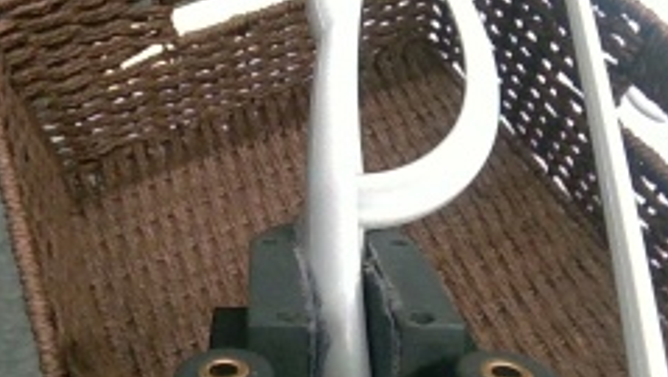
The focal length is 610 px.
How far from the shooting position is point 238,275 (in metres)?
0.315

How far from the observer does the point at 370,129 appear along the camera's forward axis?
14.83 inches

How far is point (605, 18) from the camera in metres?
0.287

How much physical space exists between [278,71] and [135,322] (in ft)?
0.575

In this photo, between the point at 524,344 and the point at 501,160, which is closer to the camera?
the point at 524,344

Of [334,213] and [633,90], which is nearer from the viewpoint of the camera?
[334,213]

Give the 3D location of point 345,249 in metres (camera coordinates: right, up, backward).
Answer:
(0.002, -0.010, -0.099)

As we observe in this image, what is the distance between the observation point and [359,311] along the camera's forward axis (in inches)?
3.63

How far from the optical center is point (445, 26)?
39.8 cm

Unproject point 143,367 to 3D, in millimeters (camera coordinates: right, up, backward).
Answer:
(-93, -87, -283)

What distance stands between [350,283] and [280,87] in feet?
1.002

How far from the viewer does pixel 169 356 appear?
287mm

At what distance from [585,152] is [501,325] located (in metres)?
0.097

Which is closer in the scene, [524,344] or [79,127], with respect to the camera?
[524,344]

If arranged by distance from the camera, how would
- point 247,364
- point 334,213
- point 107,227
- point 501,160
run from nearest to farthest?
1. point 247,364
2. point 334,213
3. point 107,227
4. point 501,160

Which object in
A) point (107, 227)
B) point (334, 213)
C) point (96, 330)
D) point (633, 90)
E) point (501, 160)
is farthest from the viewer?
point (501, 160)

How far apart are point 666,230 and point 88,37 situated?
0.291m

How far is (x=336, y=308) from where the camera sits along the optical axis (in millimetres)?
92

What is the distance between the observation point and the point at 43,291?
0.593 feet

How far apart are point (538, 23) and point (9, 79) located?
0.263 m

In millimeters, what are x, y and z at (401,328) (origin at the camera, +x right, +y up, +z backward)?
(9, -18, -79)

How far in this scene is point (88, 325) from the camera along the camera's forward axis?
0.779 feet

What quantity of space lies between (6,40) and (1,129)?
0.074 m
